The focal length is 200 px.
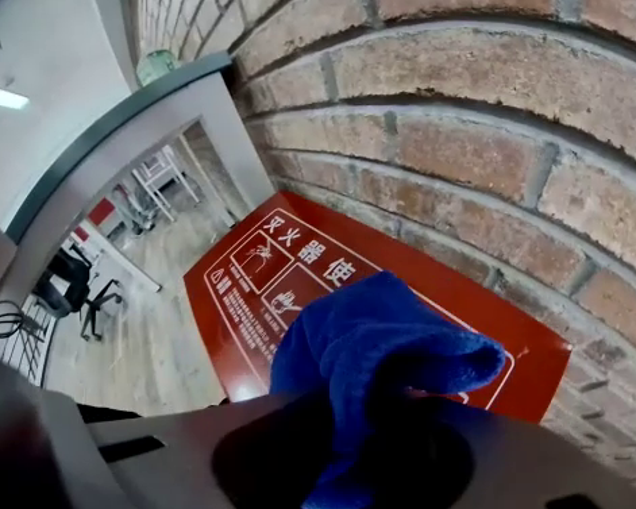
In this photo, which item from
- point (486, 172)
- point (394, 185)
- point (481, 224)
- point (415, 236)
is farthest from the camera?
point (415, 236)

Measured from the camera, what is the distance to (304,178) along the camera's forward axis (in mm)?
337

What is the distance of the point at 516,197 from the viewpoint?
0.105m

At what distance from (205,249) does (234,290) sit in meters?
1.409

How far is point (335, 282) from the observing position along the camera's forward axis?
0.538ft

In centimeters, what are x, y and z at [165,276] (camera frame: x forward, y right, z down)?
(141.3, -117.6, 13.6)

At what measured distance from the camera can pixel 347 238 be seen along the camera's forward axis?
0.618 feet

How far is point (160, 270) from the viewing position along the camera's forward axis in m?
1.510

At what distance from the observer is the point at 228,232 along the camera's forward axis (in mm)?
280

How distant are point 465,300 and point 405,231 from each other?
126 mm

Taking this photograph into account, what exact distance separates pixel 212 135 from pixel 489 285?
0.428 meters

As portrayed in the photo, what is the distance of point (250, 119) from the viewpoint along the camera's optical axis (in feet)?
1.118

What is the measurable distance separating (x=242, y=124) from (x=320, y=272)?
0.297 meters

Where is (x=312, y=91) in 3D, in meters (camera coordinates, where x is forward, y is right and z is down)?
(0.196, -0.010, -0.177)

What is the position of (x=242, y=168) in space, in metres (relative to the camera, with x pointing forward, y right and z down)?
(0.346, -0.133, -0.151)

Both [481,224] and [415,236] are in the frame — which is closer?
[481,224]

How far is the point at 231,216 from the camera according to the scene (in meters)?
1.458

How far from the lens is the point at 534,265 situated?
114 millimetres

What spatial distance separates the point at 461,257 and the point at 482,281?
0.036m

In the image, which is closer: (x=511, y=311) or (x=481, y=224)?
(x=511, y=311)

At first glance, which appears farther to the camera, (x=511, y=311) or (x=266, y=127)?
(x=266, y=127)

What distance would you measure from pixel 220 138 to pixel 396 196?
0.288 metres

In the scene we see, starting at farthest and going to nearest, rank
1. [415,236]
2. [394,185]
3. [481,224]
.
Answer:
[415,236], [394,185], [481,224]
